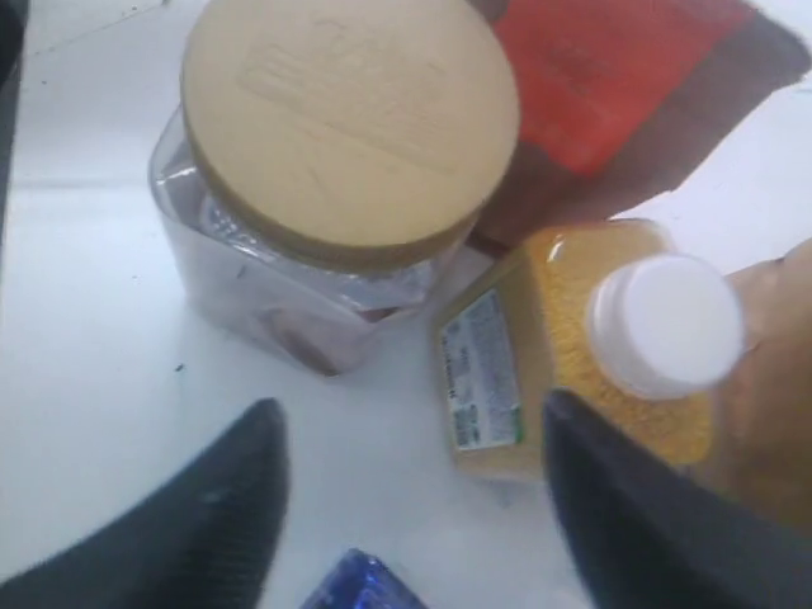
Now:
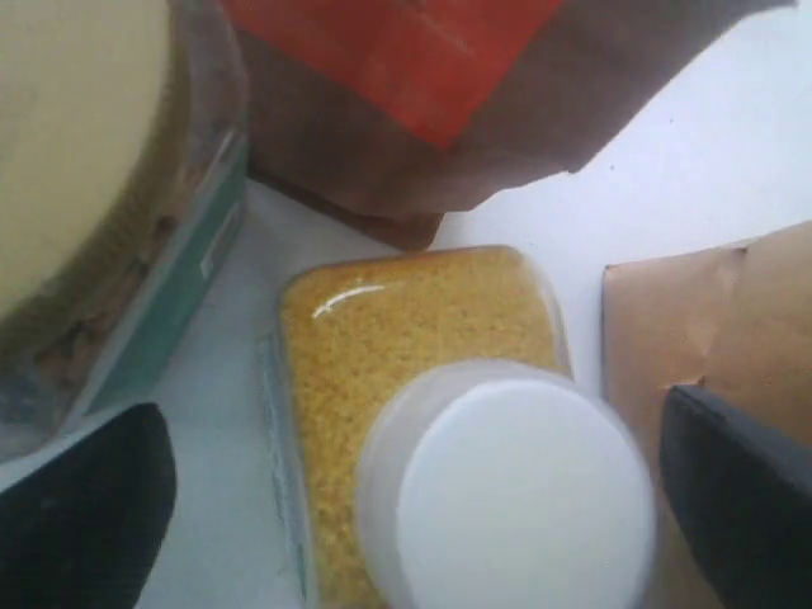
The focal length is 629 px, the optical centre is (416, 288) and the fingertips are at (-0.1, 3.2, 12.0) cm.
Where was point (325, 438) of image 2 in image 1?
[559, 310]
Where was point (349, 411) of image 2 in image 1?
[571, 297]
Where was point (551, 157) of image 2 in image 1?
[657, 182]
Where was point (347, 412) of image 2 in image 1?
[569, 298]
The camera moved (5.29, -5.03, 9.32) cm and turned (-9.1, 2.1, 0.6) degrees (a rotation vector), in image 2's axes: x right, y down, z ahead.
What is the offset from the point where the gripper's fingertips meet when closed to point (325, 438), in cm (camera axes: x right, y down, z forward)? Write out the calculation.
In image 1: (559, 310)
Lens distortion: small
With the camera's turn undone = (559, 310) rotated by (9.1, -2.1, -0.6) degrees = (536, 209)
Shift in y = 209 − 438 = -229 px
Pixels from centre = 209 − 288 = -79 px
Depth = (focal length × move down − pixels from centre × move ahead) ÷ shift = (629 × (-5.03) − (-79) × 9.32) ÷ (-229) = (-3163.87 − (-736.28)) ÷ (-229) = -2427.59 ÷ (-229) = 10.6 cm
Right of the camera = (x − centre x) × depth ÷ focal length = (325 − 416) × 10.6 ÷ 629 = -1.5 cm
Down from the camera = (y − centre y) × depth ÷ focal length = (438 − 288) × 10.6 ÷ 629 = 2.5 cm
Offset = (right, down, depth) − fingertips = (-1.5, 2.5, 10.6) − (-0.1, 3.2, 12.0) = (-1.4, -0.7, -1.4) cm
Would the fingertips close on that exact spot? maybe
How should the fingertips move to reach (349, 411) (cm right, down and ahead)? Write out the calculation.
In image 1: (571, 297)
Lens distortion: small
With the camera's turn undone = (571, 297) rotated by (9.1, -2.1, -0.6) degrees = (548, 195)
Shift in y = 195 − 411 = -216 px
Pixels from centre = 195 − 288 = -93 px
Depth = (focal length × move down − pixels from centre × move ahead) ÷ shift = (629 × (-5.03) − (-93) × 9.32) ÷ (-216) = (-3163.87 − (-866.76)) ÷ (-216) = -2297.11 ÷ (-216) = 10.6 cm
Right of the camera = (x − centre x) × depth ÷ focal length = (349 − 416) × 10.6 ÷ 629 = -1.1 cm
Down from the camera = (y − centre y) × depth ÷ focal length = (411 − 288) × 10.6 ÷ 629 = 2.1 cm
Offset = (right, down, depth) − fingertips = (-1.1, 2.1, 10.6) − (-0.1, 3.2, 12.0) = (-1.0, -1.1, -1.4) cm
Would the fingertips close on that exact spot? maybe
